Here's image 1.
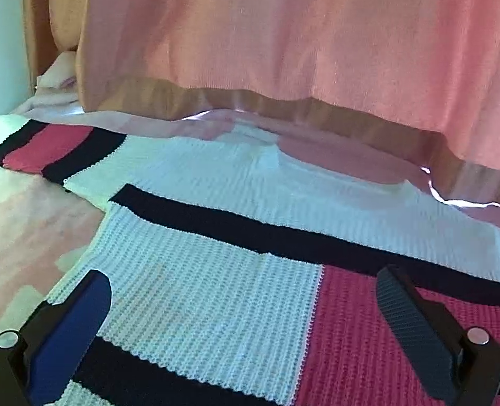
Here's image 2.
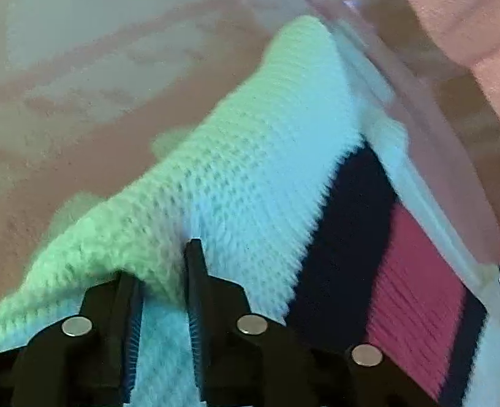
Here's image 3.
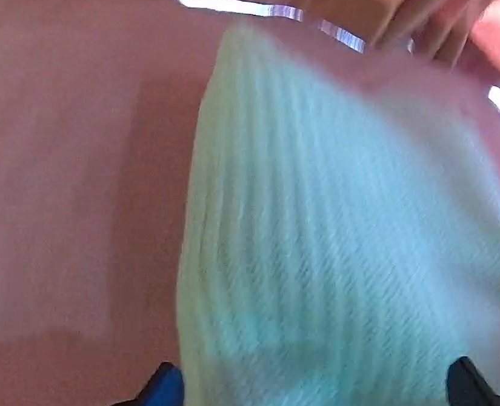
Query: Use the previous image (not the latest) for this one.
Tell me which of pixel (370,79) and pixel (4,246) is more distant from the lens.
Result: Pixel (370,79)
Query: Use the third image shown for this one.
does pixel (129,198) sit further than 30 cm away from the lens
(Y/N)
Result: N
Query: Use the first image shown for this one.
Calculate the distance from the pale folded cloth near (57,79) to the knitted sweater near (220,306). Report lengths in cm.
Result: 50.3 cm
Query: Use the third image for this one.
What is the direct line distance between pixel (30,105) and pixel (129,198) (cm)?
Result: 11.4 cm
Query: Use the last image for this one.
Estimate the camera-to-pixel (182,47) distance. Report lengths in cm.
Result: 32.2 cm
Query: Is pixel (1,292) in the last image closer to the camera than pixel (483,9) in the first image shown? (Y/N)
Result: Y
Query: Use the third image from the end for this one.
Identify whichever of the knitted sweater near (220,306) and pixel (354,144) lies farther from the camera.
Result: Pixel (354,144)
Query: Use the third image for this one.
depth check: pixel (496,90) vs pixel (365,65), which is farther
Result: Pixel (496,90)
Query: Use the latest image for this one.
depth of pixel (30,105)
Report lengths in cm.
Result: 22.7 cm
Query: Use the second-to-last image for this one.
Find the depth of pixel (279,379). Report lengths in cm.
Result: 6.8 cm
